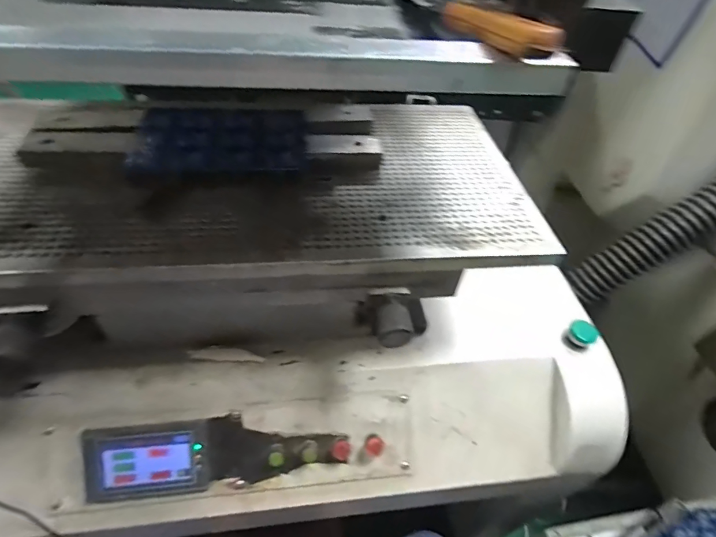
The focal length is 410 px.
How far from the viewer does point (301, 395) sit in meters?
0.517

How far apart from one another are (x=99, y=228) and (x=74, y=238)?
0.075ft

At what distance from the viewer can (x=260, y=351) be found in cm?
54.2

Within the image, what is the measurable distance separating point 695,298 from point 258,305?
1031 millimetres

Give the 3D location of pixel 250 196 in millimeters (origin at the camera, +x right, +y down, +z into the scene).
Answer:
(-114, -76, 439)

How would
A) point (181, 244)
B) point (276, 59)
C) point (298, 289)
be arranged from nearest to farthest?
point (276, 59)
point (181, 244)
point (298, 289)

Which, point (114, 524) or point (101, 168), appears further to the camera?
point (114, 524)

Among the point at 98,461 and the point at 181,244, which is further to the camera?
the point at 98,461

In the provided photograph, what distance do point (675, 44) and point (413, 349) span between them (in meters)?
0.763

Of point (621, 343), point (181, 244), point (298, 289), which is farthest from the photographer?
point (621, 343)

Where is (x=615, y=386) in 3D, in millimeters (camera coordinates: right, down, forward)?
(342, 157, 549)

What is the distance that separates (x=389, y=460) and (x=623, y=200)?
769 mm

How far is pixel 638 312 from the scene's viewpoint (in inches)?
41.87

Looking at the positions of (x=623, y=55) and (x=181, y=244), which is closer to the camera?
(x=181, y=244)

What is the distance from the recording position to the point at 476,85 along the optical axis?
25.8 cm

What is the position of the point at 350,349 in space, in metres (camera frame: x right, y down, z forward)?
(-0.009, 0.105, 0.537)

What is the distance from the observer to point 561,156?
1.129 meters

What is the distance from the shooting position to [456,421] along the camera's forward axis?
1.787 feet

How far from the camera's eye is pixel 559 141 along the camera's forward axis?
1.141 meters

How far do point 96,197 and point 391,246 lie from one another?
0.988 ft

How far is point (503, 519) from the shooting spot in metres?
0.780

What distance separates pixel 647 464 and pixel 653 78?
89.4cm

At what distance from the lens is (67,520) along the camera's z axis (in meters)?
0.489
